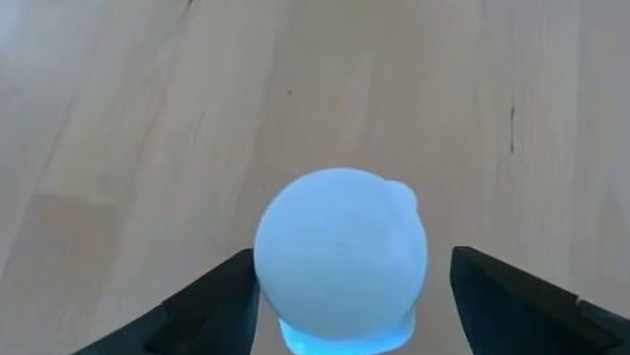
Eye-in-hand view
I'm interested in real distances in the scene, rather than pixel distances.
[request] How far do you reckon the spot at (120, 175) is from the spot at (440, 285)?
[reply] Roughly 5.7 inches.
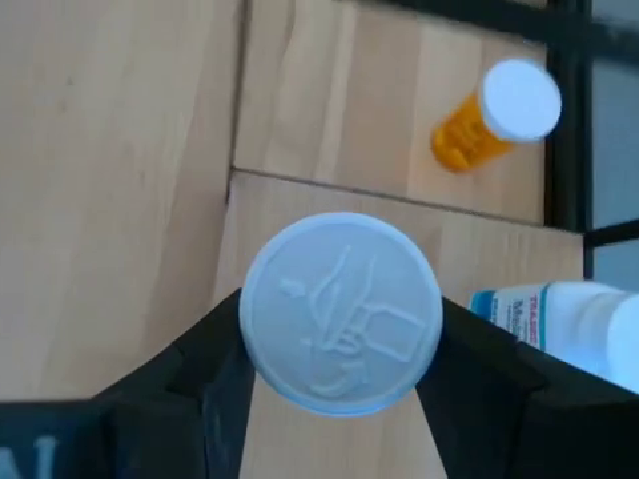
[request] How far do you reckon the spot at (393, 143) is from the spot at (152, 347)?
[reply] Roughly 7.5 inches.
